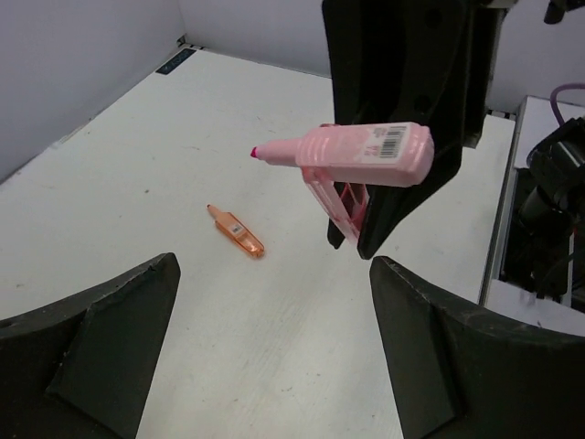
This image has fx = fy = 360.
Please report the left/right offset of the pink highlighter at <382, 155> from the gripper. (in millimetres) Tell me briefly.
Best guess: 37mm to the right.
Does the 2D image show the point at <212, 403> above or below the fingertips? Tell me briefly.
In the 2D image, the point at <212, 403> is below the fingertips.
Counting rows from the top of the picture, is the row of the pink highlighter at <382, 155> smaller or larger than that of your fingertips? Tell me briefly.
The row number is smaller for the pink highlighter at <382, 155>.
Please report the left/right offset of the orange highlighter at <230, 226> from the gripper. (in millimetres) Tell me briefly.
Best guess: 71mm to the left.
